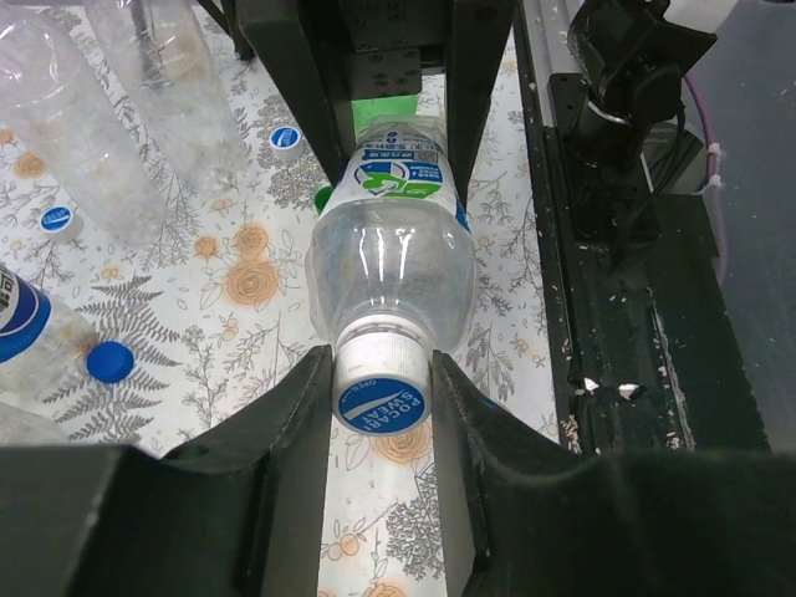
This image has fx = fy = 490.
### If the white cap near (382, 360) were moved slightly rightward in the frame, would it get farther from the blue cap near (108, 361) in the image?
Yes.

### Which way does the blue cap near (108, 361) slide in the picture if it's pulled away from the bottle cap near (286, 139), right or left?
Left.

